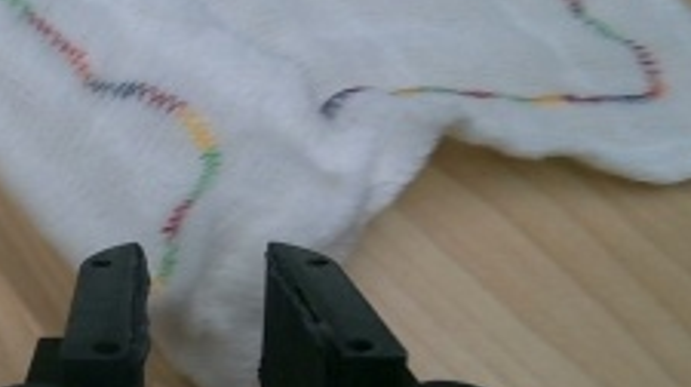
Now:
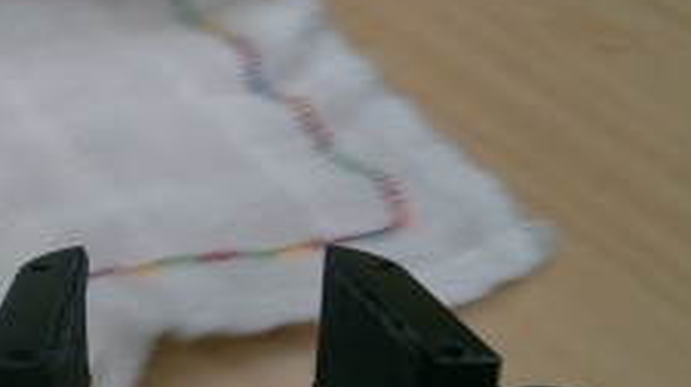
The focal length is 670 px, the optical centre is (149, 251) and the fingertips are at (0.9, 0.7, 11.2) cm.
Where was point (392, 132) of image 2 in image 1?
[648, 6]
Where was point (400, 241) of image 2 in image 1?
[655, 108]
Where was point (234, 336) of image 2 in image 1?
[507, 156]
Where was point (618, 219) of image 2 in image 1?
out of view
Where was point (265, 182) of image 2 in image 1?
[519, 35]
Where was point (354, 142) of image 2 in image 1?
[610, 10]
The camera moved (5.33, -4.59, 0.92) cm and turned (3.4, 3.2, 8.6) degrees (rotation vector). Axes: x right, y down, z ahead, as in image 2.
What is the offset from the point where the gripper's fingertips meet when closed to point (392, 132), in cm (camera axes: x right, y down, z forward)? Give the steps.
Match in image 1: (648, 6)
Lens distortion: small
Corrected for the turn = (648, 6) rotated by (-3.4, -3.2, -8.6) degrees = (546, -6)
Shift in x = 546 - 392 = 154 px
Pixels from centre = 546 - 149 = 397 px
Depth = (focal length * move right - pixels from centre * move ahead) / shift = (670 * 5.33 - 397 * 0.92) / 154 = (3571.1 - 365.24) / 154 = 3205.86 / 154 = 20.8 cm
Right of the camera = (x - centre x) * depth / focal length = (392 - 149) * 20.8 / 670 = 7.5 cm
Down from the camera = (y - centre y) * depth / focal length = (132 - 251) * 20.8 / 670 = -3.7 cm
Offset = (right, down, depth) - fingertips = (7.5, -3.7, 20.8) - (0.9, 0.7, 11.2) = (6.6, -4.4, 9.6) cm
Would the fingertips close on that exact spot? no
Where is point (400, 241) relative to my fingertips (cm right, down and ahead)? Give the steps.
Match in image 1: (655, 108)
Lens distortion: small
Corrected for the turn = (655, 108) rotated by (-3.4, -3.2, -8.6) degrees = (570, 86)
Shift in x = 570 - 400 = 170 px
Pixels from centre = 570 - 149 = 421 px
Depth = (focal length * move right - pixels from centre * move ahead) / shift = (670 * 5.33 - 421 * 0.92) / 170 = (3571.1 - 387.32) / 170 = 3183.78 / 170 = 18.7 cm
Right of the camera = (x - centre x) * depth / focal length = (400 - 149) * 18.7 / 670 = 7.0 cm
Down from the camera = (y - centre y) * depth / focal length = (241 - 251) * 18.7 / 670 = -0.3 cm
Offset = (right, down, depth) - fingertips = (7.0, -0.3, 18.7) - (0.9, 0.7, 11.2) = (6.1, -1.0, 7.5) cm
Would the fingertips close on that exact spot? no
